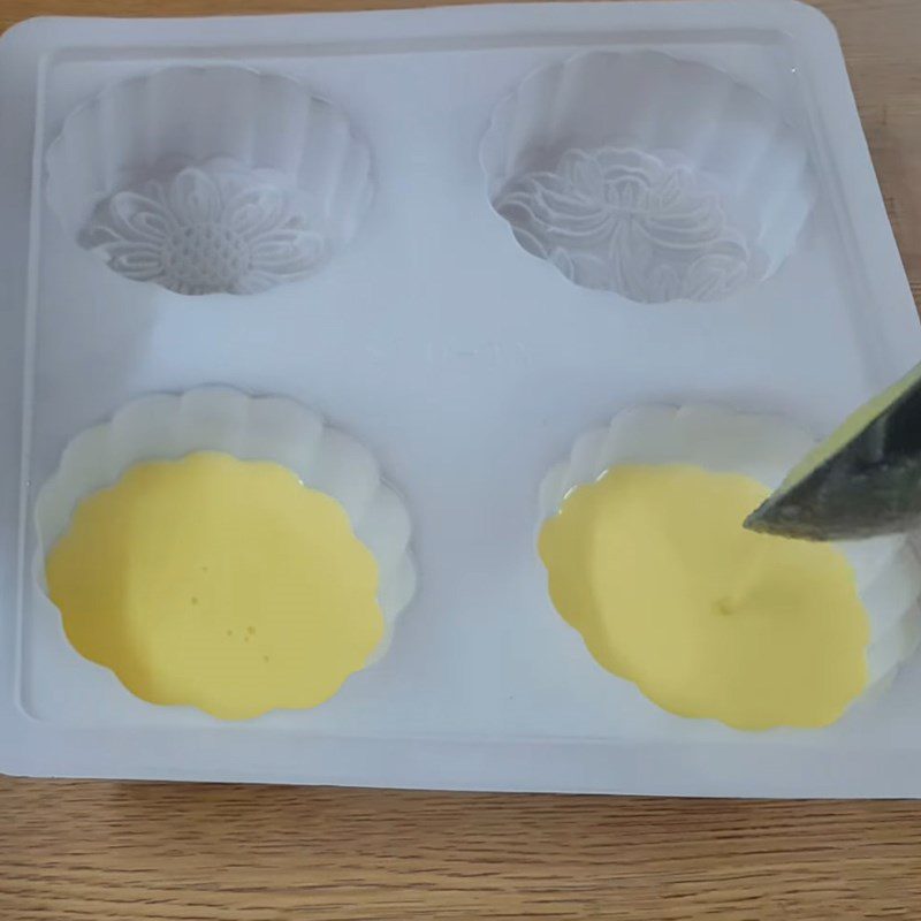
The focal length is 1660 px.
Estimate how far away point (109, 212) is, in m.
0.386
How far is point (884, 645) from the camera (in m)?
0.335
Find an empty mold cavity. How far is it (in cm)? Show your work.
Pixel: (647, 175)
Opposite edges: (484, 138), (808, 214)
Span in the image = sqrt((808 - 484)**2 + (214 - 138)**2) = 333 px
Actual span ~ 7.9 cm
Depth = focal length * actual span / span in the image = 1660 * 7.9 / 333 = 39.4 cm
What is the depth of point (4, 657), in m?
0.323
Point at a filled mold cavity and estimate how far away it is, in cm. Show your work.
Pixel: (225, 554)
Opposite edges: (38, 512), (411, 592)
Span in the image = sqrt((411 - 38)**2 + (592 - 512)**2) = 381 px
Actual span ~ 7.9 cm
Depth = focal length * actual span / span in the image = 1660 * 7.9 / 381 = 34.4 cm
